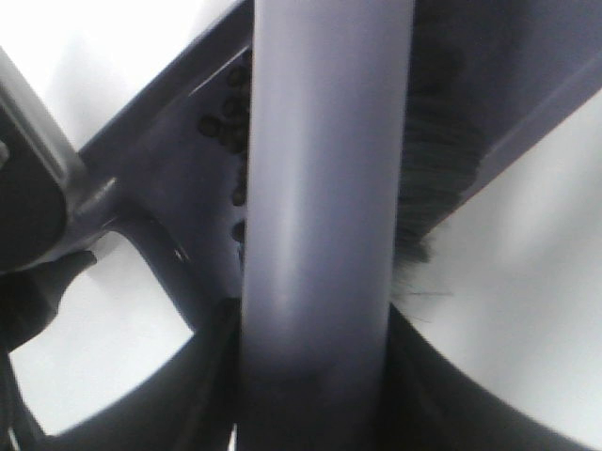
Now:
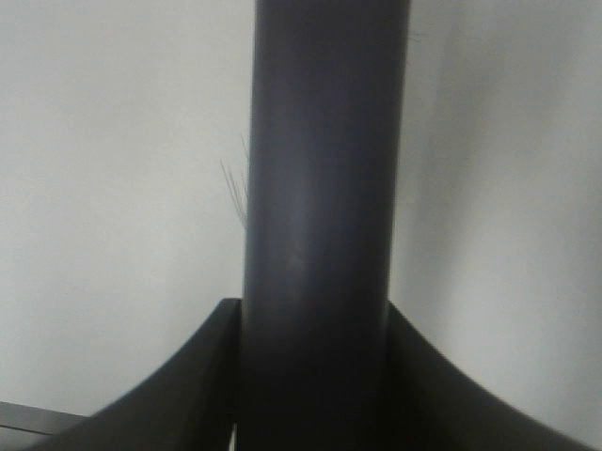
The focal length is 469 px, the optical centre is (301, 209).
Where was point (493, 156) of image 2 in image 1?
out of view
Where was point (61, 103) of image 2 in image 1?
out of view
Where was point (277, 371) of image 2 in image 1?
moved
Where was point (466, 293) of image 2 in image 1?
out of view
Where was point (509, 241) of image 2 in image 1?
out of view
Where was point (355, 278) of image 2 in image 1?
moved
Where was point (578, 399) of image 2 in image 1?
out of view
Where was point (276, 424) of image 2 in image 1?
moved
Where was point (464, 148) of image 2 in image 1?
out of view
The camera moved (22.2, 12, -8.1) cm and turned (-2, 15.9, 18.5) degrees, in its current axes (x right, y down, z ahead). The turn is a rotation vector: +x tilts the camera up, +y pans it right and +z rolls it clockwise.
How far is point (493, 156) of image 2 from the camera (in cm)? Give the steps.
Match in image 1: out of view, so can't triangulate
Depth by eye ≈ 27.0 cm
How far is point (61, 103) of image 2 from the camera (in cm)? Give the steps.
Match in image 1: out of view, so can't triangulate
Depth by eye ≈ 27.2 cm
